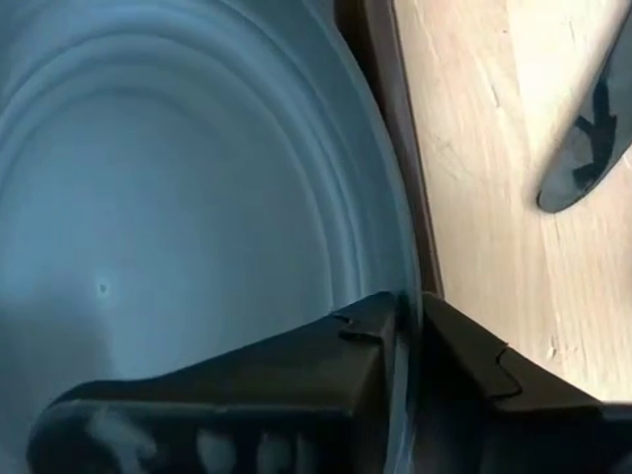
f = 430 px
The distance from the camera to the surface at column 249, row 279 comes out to 6.2 inches.
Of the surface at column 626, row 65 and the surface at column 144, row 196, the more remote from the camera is the surface at column 144, row 196.
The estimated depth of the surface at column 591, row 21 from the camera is 4.9 inches.
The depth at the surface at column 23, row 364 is 7.4 inches.
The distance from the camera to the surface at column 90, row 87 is 6.8 inches.
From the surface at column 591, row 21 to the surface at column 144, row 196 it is 6.5 inches.
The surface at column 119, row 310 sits 6.9 inches from the camera.
